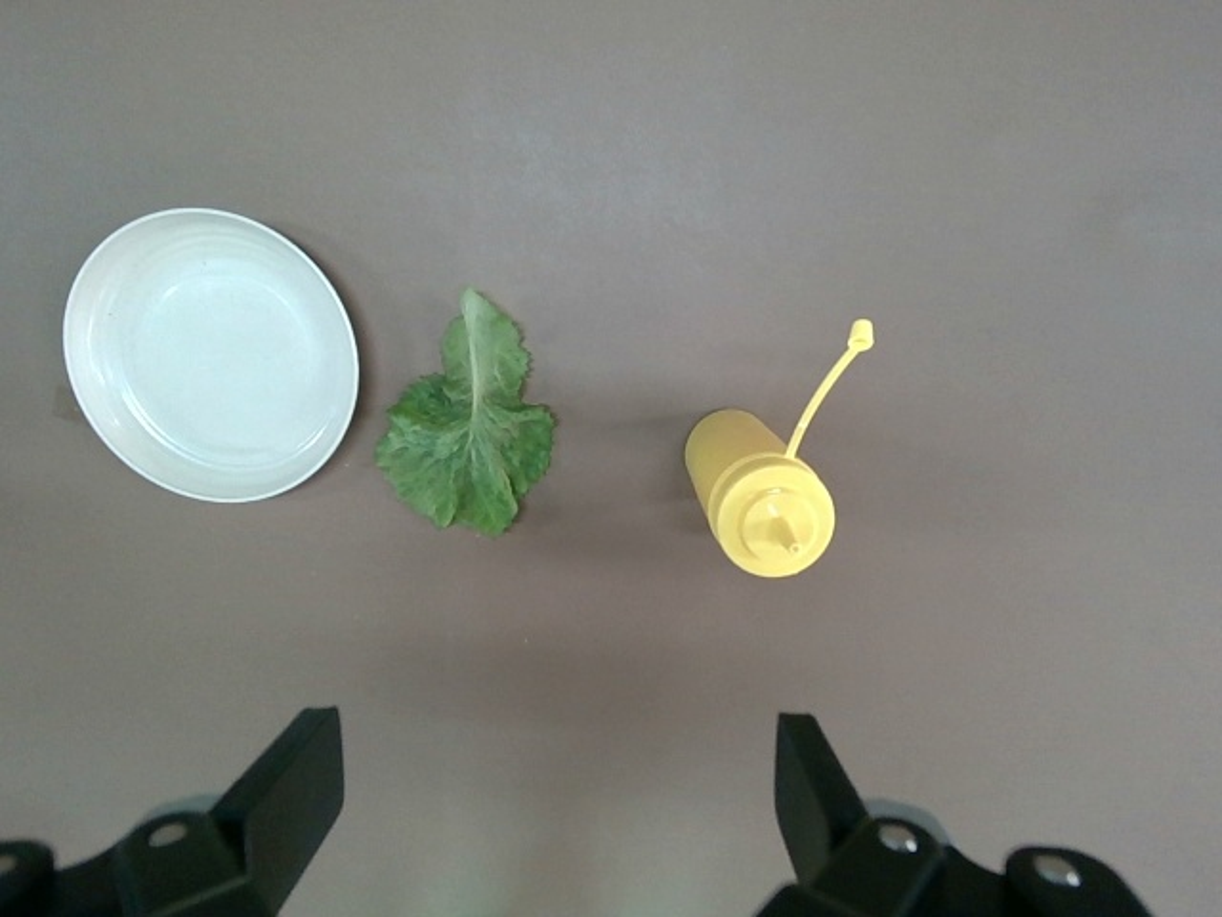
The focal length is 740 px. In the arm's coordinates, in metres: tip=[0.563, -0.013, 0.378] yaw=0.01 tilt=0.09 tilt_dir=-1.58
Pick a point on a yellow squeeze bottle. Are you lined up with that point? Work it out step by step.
Yellow squeeze bottle: pixel (770, 511)
Where the gripper would land: (596, 434)
Offset right in the picture ≈ 0.090 m
Offset up in the picture ≈ -0.011 m
Picture right, in the arm's axes = (cos(yaw), sin(yaw)) = (cos(0.01), sin(0.01)) = (1.000, 0.010)
Picture up, in the arm's axes = (-sin(yaw), cos(yaw)) = (-0.010, 1.000)
Move = offset right * picture right + offset up * picture up = 0.090 * (1.000, 0.010) + (-0.011) * (-0.010, 1.000) = (0.090, -0.010) m
New position = tip + move = (0.563, -0.013) + (0.090, -0.010) = (0.653, -0.023) m
Distance to move = sqrt(0.090^2 + (-0.010)^2) = 0.091 m
Lined up (within 0.02 m)? 0.091 >= 0.02, so no
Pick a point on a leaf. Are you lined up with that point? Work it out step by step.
Leaf: pixel (464, 449)
Where the gripper would land: (596, 434)
Offset right in the picture ≈ -0.092 m
Offset up in the picture ≈ -0.007 m
Picture right, in the arm's axes = (cos(yaw), sin(yaw)) = (cos(0.01), sin(0.01)) = (1.000, 0.010)
Picture up, in the arm's axes = (-sin(yaw), cos(yaw)) = (-0.010, 1.000)
Move = offset right * picture right + offset up * picture up = -0.092 * (1.000, 0.010) + (-0.007) * (-0.010, 1.000) = (-0.092, -0.008) m
New position = tip + move = (0.563, -0.013) + (-0.092, -0.008) = (0.471, -0.021) m
Distance to move = sqrt((-0.092)^2 + (-0.008)^2) = 0.092 m
Lined up (within 0.02 m)? 0.092 >= 0.02, so no
